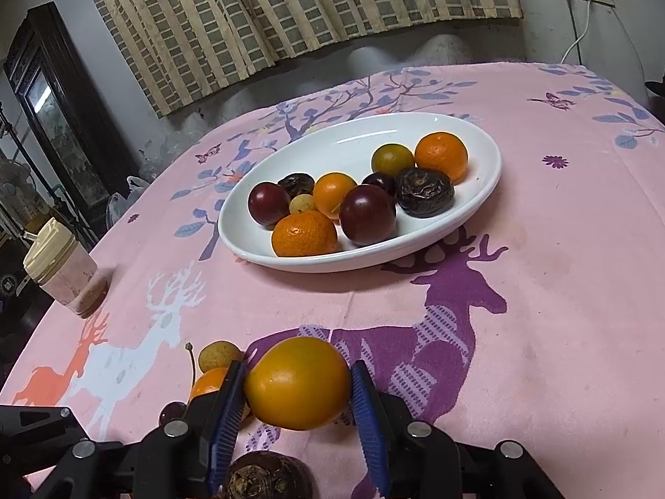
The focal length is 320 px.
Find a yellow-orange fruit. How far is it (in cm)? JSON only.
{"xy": [297, 384], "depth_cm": 10.7}
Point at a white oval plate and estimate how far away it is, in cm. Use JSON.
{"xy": [473, 206], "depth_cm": 16.5}
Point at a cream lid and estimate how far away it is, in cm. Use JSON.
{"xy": [50, 246], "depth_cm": 29.3}
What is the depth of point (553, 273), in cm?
14.4
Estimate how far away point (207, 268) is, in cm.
29.4
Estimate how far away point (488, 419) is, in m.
0.117
